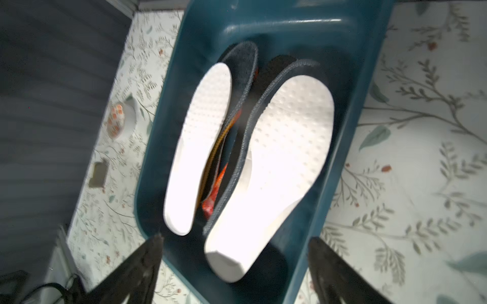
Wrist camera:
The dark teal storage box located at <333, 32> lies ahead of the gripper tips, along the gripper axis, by 0.175 m.
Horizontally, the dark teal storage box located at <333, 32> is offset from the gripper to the right.
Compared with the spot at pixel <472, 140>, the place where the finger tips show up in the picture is lower.
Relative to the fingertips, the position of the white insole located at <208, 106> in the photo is higher.
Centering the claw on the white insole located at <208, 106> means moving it 0.039 m to the left and 0.032 m up.
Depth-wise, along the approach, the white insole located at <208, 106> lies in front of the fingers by 0.173 m.
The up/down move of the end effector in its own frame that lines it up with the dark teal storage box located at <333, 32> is 0.113 m up.
